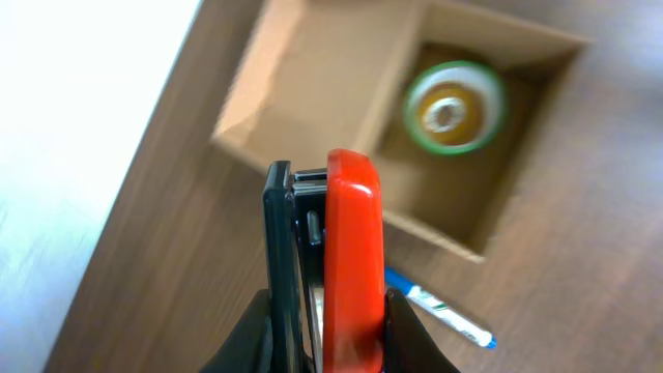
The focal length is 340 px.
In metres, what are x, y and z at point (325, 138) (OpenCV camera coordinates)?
(-0.006, -0.047, 0.321)

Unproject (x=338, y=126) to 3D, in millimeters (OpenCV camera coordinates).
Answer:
(6, -57, 317)

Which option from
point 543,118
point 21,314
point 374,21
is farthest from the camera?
point 21,314

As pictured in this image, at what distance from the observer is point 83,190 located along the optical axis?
43.5 cm

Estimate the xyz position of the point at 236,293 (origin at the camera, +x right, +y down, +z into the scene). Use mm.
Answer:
(-124, 138, 437)

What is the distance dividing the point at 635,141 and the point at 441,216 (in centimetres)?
20.0

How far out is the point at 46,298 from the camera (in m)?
0.46

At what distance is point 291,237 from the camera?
3.04 inches

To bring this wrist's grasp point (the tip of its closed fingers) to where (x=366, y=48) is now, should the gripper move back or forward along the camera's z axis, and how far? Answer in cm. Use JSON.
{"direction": "forward", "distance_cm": 21.8}

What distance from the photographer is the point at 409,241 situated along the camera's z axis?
384 mm

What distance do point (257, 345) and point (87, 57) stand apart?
427 millimetres

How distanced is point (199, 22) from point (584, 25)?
458mm

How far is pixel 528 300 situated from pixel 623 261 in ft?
0.32

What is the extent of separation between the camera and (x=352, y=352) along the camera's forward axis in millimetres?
77

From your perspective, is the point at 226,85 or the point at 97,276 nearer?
the point at 226,85

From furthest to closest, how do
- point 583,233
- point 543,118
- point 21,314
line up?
point 21,314, point 583,233, point 543,118

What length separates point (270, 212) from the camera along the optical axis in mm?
76

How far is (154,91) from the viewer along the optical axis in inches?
18.22

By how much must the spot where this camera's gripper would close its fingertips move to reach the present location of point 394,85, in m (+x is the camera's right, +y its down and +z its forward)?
(0.060, -0.132, 0.228)

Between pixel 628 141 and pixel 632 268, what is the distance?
5.00 inches

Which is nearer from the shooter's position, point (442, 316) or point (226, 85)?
point (442, 316)

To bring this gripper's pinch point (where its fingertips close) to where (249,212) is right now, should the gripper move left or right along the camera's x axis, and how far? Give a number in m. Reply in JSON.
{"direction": "left", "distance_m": 0.106}

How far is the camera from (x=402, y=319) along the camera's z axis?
0.07m

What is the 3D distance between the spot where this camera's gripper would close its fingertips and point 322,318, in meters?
0.01

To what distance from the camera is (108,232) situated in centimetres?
48.9

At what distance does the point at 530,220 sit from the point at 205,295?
0.41 m

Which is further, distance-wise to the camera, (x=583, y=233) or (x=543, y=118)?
(x=583, y=233)
